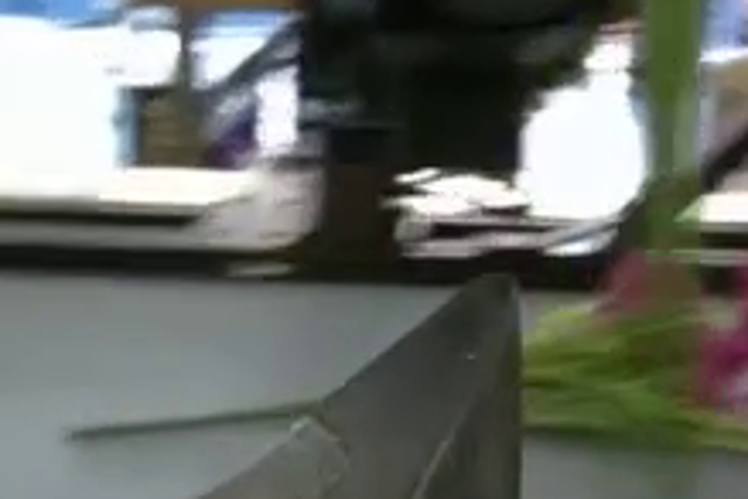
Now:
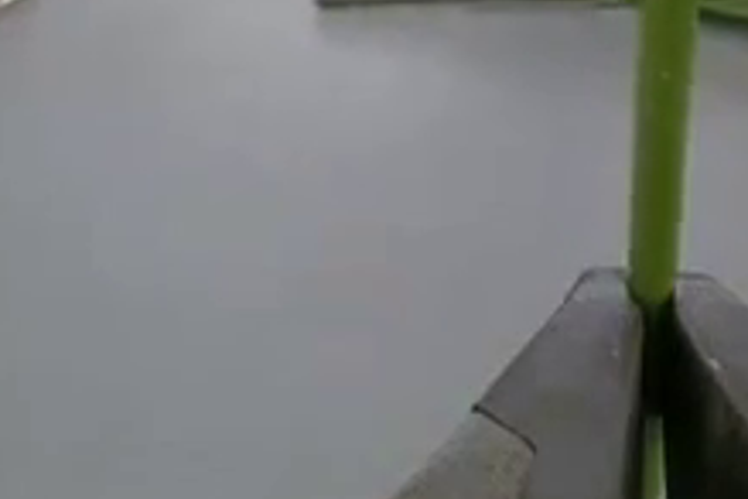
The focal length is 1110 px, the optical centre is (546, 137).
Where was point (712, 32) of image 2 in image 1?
hidden
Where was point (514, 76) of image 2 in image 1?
out of view
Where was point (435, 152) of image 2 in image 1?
out of view
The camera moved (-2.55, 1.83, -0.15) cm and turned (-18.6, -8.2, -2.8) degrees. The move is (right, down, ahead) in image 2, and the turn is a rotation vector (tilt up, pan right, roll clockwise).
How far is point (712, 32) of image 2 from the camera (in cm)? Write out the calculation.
In image 1: hidden, so can't triangulate
Estimated depth ≈ 45.9 cm
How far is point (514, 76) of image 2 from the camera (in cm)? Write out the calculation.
In image 1: out of view, so can't triangulate
Estimated depth ≈ 42.3 cm
